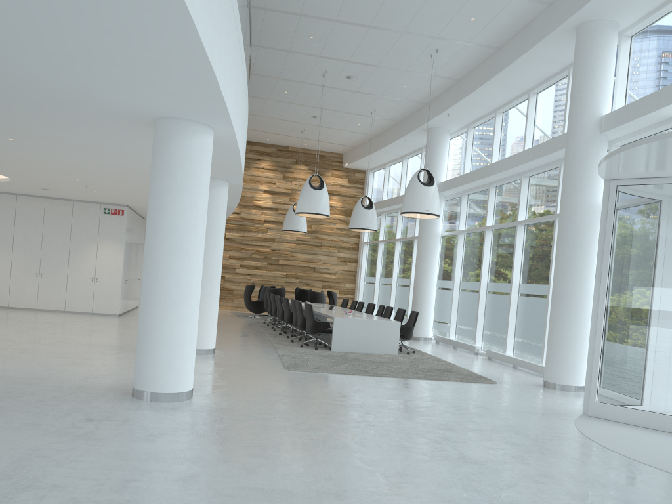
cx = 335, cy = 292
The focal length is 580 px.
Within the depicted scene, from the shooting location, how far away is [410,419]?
260 inches

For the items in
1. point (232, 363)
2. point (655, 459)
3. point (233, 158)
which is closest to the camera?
point (655, 459)

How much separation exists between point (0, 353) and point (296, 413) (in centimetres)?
503

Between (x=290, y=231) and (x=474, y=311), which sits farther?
(x=290, y=231)

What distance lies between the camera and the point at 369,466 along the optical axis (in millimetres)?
4744

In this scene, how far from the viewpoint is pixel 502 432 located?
633 cm

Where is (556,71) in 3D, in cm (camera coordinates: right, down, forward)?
(452, -451, 1190)

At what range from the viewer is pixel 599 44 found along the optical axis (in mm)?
9564

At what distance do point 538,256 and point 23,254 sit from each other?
13.1 meters

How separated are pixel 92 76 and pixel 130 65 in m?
0.60

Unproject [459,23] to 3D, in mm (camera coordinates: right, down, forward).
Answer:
(2407, -5234, 11322)

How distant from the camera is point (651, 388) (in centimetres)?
724

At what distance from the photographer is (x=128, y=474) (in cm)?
411

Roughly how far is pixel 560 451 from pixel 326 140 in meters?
17.6

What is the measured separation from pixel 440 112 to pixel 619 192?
8.62 metres

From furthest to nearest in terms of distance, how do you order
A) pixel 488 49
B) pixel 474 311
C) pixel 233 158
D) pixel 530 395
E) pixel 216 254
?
pixel 474 311 → pixel 488 49 → pixel 216 254 → pixel 530 395 → pixel 233 158

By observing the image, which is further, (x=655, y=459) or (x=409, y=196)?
(x=409, y=196)

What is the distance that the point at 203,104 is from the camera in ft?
18.7

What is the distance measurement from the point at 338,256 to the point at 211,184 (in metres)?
13.9

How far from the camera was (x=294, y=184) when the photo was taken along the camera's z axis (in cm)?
2330

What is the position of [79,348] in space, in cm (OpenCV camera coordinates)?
(-427, 94, 970)

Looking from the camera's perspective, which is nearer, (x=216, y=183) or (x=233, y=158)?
(x=233, y=158)

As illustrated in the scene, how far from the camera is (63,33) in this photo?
4219 mm
